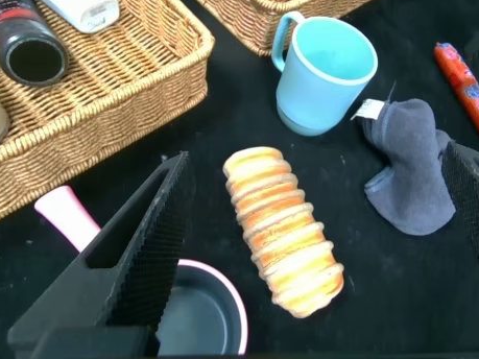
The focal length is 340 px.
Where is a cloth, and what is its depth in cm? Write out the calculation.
Pixel: (412, 171)
Edge pixels: (398, 101), (417, 234)
Span in the image = √((417 − 398)² + (234 − 101)²) = 134 px
Real span ≈ 13.9 cm
Distance from the camera = focal length × real span ÷ span in the image = 340 × 13.9 ÷ 134 = 35.3 cm
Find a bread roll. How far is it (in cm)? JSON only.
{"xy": [281, 243], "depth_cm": 25.9}
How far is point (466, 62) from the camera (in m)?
0.499
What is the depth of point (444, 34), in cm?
51.7
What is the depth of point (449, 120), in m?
0.429
